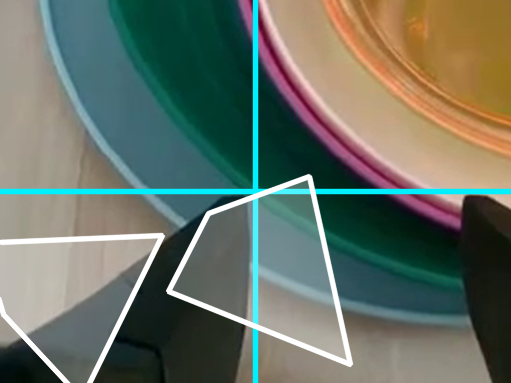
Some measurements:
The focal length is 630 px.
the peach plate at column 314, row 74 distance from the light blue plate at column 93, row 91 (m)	0.068
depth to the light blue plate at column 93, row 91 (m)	0.193
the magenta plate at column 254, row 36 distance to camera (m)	0.176
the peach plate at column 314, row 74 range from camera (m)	0.175
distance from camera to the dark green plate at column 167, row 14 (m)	0.185
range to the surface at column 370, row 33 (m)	0.189
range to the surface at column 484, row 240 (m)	0.092
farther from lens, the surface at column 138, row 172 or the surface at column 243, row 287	surface at column 138, row 172
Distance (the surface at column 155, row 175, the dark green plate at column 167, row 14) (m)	0.048
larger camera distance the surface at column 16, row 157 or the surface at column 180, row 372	surface at column 16, row 157
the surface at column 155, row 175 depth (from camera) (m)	0.184
